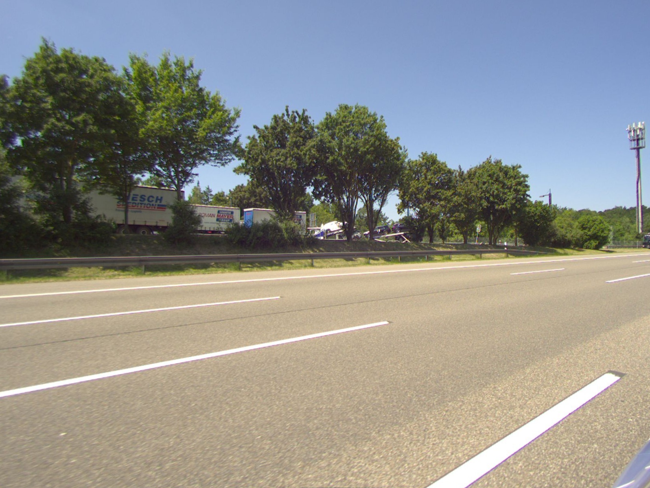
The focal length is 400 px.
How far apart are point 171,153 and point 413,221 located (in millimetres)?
23346

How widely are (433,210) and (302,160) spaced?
52.6 feet

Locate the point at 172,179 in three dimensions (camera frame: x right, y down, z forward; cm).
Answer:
(-935, -379, 2515)

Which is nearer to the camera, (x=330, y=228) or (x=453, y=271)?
(x=453, y=271)

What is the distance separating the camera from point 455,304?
9.08m

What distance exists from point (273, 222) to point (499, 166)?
2935 cm

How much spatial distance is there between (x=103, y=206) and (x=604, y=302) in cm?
3004

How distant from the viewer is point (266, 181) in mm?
31189

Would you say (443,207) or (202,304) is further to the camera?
(443,207)

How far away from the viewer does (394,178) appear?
3137cm

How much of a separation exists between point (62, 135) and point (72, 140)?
2.14 meters

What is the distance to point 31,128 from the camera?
1916 cm

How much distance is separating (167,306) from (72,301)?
7.69 ft

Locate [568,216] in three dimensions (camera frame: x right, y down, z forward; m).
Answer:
(34.32, -3.73, 55.81)

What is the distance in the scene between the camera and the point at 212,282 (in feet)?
43.6

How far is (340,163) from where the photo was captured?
2964 cm

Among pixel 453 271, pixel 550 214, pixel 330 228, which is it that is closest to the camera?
pixel 453 271

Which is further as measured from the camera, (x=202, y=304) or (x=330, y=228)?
(x=330, y=228)

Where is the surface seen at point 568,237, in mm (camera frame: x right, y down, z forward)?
(34059, -872, 55315)

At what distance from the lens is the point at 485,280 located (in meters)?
14.6

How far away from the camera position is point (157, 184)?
25755 millimetres

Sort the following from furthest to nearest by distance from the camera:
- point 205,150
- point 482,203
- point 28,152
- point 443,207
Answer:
point 482,203
point 443,207
point 205,150
point 28,152

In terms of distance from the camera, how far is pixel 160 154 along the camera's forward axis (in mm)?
26256
